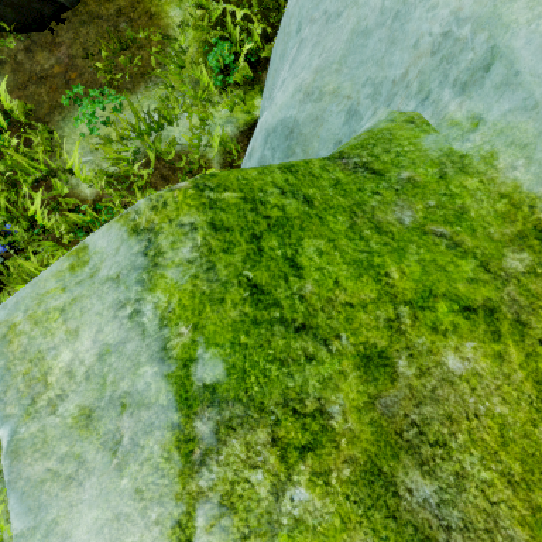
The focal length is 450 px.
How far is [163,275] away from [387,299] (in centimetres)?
84

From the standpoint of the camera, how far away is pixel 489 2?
166 cm

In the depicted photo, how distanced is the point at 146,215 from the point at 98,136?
10.1 ft

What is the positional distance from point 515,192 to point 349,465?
3.82 feet

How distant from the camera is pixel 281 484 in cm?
137

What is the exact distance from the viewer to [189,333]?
1646 mm

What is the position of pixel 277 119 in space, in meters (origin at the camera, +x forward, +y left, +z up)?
(2.86, -0.05, 0.99)

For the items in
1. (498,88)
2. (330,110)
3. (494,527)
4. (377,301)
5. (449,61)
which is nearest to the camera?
(494,527)

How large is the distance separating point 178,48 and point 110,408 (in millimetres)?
4056

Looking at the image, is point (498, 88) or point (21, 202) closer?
point (498, 88)

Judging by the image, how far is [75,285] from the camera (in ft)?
6.73

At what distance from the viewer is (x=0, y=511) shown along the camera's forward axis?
3.69 meters

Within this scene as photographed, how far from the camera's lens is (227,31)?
455 centimetres

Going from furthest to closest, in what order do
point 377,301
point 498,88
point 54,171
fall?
point 54,171
point 498,88
point 377,301

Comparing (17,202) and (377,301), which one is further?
(17,202)

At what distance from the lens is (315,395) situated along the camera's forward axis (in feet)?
4.74

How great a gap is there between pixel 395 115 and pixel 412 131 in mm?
205

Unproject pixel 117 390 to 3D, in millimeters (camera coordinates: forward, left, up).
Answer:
(1759, 530, -415)

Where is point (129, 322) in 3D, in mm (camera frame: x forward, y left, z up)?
(1806, 514, -181)

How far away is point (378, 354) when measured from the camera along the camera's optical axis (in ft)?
4.76

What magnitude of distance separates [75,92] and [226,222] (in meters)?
3.70

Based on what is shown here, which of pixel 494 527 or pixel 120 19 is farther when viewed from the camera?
pixel 120 19

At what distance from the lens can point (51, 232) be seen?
437 centimetres
